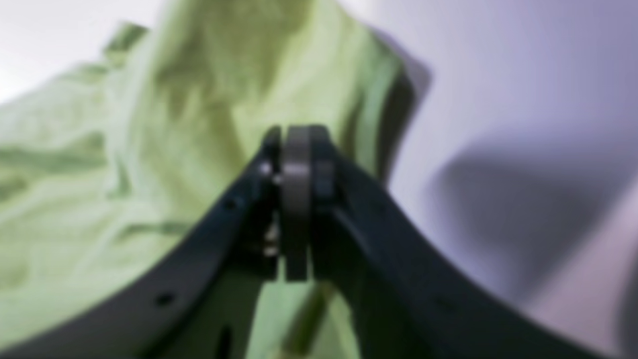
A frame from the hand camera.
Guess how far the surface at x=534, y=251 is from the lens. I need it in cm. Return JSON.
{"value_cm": 14.8}
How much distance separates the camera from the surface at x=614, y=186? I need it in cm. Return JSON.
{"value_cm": 14.6}
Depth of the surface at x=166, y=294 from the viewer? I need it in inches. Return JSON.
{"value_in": 2.3}
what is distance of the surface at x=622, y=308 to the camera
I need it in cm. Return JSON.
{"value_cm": 13.6}
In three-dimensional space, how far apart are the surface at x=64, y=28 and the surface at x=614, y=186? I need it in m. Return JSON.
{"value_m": 0.359}
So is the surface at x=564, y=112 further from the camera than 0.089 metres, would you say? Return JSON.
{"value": true}
